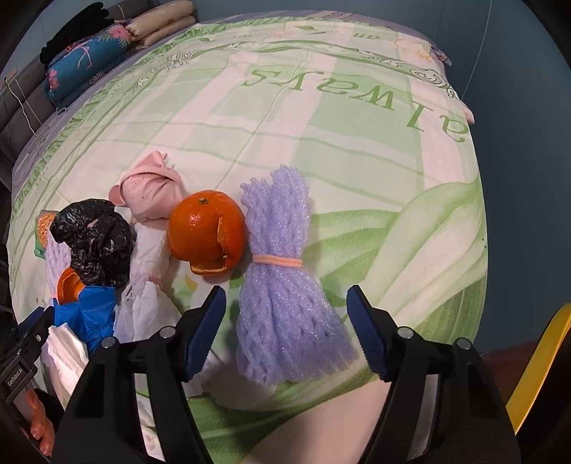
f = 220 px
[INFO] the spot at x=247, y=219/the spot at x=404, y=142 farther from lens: The spot at x=404, y=142.
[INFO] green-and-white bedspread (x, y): x=357, y=149
